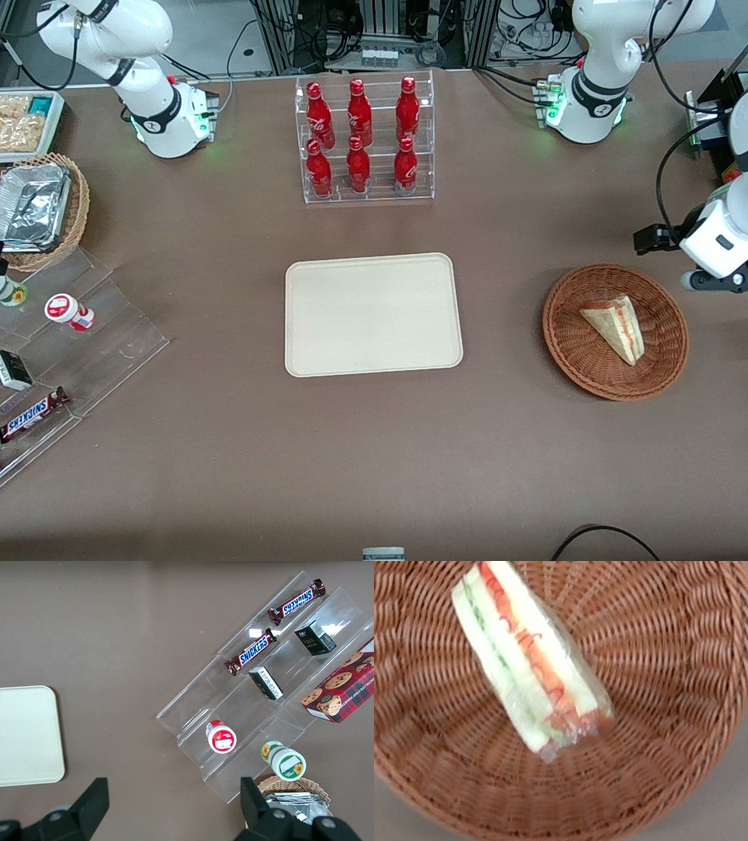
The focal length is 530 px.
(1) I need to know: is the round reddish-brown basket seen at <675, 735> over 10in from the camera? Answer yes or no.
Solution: Yes
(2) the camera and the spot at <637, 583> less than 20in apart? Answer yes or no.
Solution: Yes
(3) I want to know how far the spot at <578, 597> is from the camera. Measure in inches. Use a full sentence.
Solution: Along the camera's viewing axis, the spot at <578, 597> is 15.6in out.
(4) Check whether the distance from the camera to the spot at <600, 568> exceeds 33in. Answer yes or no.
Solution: No
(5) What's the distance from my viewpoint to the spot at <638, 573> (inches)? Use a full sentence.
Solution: Measured from the camera, the spot at <638, 573> is 15.5in away.
